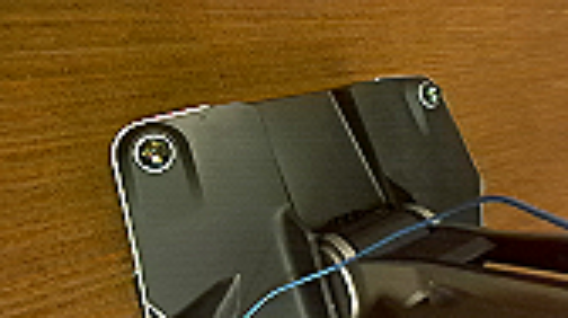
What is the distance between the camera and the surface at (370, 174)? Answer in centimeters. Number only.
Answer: 56.9
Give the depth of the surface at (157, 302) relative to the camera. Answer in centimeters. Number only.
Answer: 39.8
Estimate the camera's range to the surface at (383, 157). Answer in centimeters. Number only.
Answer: 55.8
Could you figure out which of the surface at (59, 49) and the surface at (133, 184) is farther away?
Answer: surface at (59, 49)
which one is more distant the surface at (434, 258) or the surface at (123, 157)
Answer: surface at (123, 157)
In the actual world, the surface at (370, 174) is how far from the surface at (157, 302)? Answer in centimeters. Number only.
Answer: 39.9
